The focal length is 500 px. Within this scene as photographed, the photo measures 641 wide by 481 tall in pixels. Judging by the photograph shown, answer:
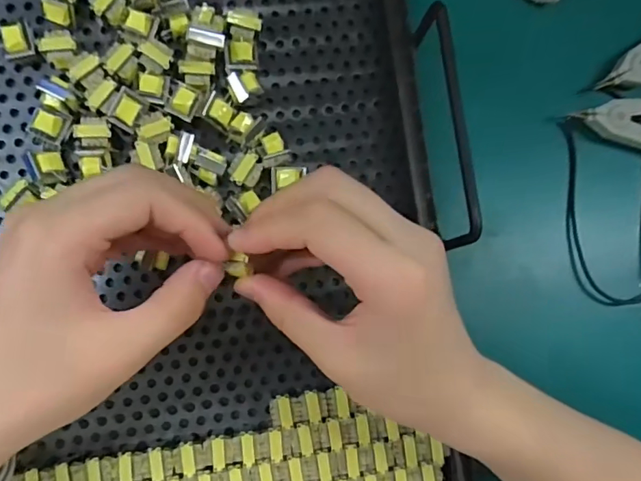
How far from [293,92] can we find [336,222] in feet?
0.492

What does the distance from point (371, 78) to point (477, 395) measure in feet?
0.652

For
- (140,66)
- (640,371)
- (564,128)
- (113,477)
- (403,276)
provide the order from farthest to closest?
(640,371) > (564,128) > (140,66) > (113,477) > (403,276)

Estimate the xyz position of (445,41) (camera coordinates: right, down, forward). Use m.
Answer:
(0.064, -0.100, 0.276)

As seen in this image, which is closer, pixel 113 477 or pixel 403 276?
pixel 403 276

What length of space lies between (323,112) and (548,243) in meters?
0.172

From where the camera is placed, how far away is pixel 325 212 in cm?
19.2

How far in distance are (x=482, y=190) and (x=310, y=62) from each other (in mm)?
152

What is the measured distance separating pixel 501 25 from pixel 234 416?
11.97 inches

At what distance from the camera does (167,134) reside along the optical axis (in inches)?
11.31

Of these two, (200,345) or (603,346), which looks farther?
(603,346)

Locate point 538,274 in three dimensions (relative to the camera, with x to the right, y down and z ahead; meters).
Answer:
(0.148, 0.025, 0.349)

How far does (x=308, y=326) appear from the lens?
0.707 ft

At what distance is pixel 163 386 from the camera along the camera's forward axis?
28.1 centimetres

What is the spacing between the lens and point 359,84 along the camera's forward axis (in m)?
0.322

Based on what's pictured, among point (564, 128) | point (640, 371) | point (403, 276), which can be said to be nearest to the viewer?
point (403, 276)

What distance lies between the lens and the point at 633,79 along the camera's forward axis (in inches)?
13.30

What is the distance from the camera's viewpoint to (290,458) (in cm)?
26.9

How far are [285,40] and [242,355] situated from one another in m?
0.190

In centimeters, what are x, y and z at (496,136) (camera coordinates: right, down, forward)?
(12.1, -7.0, 36.5)

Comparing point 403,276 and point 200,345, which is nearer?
point 403,276

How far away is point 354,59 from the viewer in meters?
0.323

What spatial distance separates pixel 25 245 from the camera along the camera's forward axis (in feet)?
0.578
